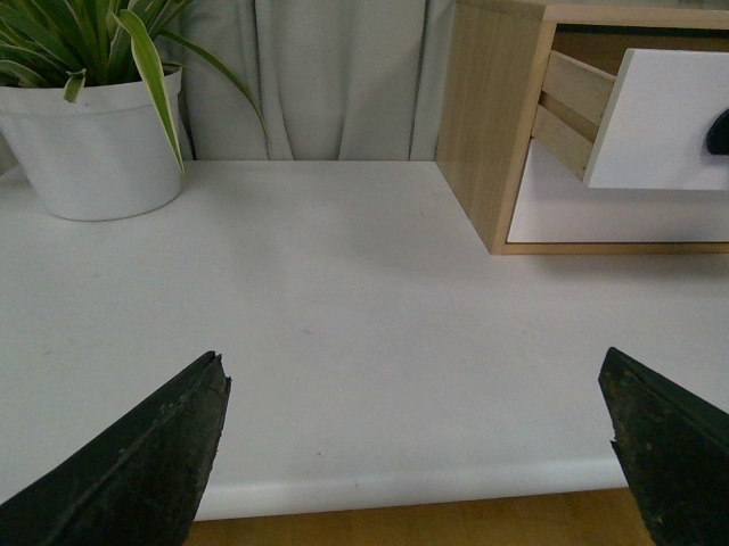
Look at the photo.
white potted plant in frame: yes
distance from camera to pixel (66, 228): 459 millimeters
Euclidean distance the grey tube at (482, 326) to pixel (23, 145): can't see any grey tube
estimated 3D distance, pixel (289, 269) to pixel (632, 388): 343 millimeters
